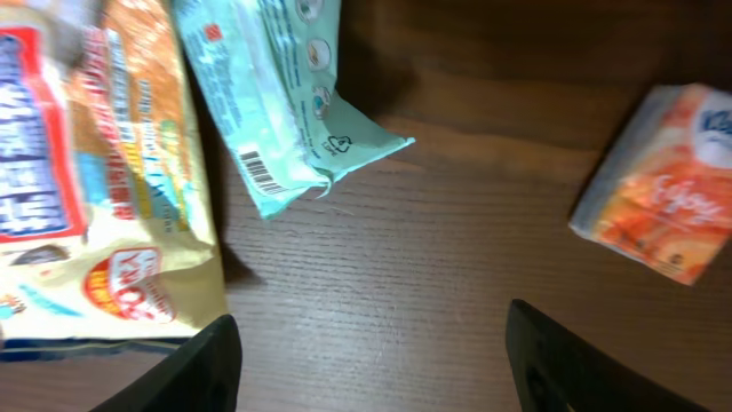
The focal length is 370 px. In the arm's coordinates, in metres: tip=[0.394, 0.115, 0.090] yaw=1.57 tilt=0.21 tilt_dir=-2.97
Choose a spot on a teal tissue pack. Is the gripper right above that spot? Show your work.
Teal tissue pack: at (260, 44)
Going straight down, the gripper lands at: (370, 229)
Offset right in the image ≈ -0.042 m
Offset up in the image ≈ 0.082 m
Image right, in the arm's axes = (cos(yaw), sin(yaw)) = (cos(1.57), sin(1.57)) = (0.001, 1.000)
Image up, in the arm's axes = (-sin(yaw), cos(yaw)) = (-1.000, 0.001)
Move = offset right × image right + offset up × image up = -0.042 × (0.001, 1.000) + 0.082 × (-1.000, 0.001) = (-0.082, -0.042) m
New position = tip + move = (0.394, 0.115) + (-0.082, -0.042) = (0.312, 0.073) m
Distance to move = √((-0.082)² + (-0.042)²) = 0.092 m
Lined up (within 0.02 m)? 0.092 ≥ 0.02, so no
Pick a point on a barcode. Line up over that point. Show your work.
Barcode: at (257, 172)
Going straight down, the gripper lands at: (370, 229)
Offset right in the image ≈ -0.047 m
Offset up in the image ≈ 0.033 m
Image right, in the arm's axes = (cos(yaw), sin(yaw)) = (cos(1.57), sin(1.57)) = (0.001, 1.000)
Image up, in the arm's axes = (-sin(yaw), cos(yaw)) = (-1.000, 0.001)
Move = offset right × image right + offset up × image up = -0.047 × (0.001, 1.000) + 0.033 × (-1.000, 0.001) = (-0.033, -0.047) m
New position = tip + move = (0.394, 0.115) + (-0.033, -0.047) = (0.361, 0.068) m
Distance to move = √((-0.033)² + (-0.047)²) = 0.057 m
Lined up to begin with (within 0.02 m)? 0.057 ≥ 0.02, so no
